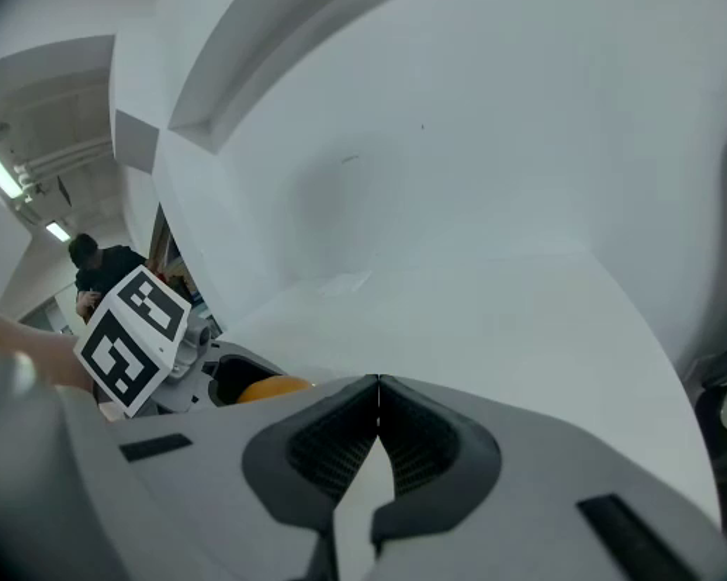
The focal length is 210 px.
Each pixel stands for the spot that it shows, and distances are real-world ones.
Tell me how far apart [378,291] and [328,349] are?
6.51 inches

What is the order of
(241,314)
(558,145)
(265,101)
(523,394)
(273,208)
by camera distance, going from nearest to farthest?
(523,394), (558,145), (265,101), (273,208), (241,314)

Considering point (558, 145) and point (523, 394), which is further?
point (558, 145)

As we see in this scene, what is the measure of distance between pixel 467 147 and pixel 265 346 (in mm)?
532

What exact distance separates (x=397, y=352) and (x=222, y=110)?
35.78 inches

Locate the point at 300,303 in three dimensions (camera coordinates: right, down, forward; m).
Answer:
(-0.162, 0.033, 0.540)

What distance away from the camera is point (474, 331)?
25.2cm

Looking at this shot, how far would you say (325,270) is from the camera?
64.5 cm

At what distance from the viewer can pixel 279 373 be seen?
24.0 cm

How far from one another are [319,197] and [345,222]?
9.6 centimetres

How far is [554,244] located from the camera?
0.293 m

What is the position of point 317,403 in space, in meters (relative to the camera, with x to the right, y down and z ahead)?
(-0.020, 0.047, 0.084)

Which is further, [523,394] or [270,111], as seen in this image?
[270,111]

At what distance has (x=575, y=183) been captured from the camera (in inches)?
8.82

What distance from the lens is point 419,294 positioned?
0.379 m

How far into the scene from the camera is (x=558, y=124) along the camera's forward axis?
7.57 inches

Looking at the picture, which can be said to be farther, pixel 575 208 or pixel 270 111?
pixel 270 111

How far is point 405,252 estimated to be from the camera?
471 mm

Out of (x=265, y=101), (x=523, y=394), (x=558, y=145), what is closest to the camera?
(x=523, y=394)

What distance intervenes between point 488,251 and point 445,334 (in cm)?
21.6

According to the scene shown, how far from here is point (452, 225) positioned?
15.12 inches

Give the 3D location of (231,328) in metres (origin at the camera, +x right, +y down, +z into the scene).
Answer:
(-0.361, 0.108, 0.543)

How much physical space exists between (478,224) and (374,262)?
26.5cm
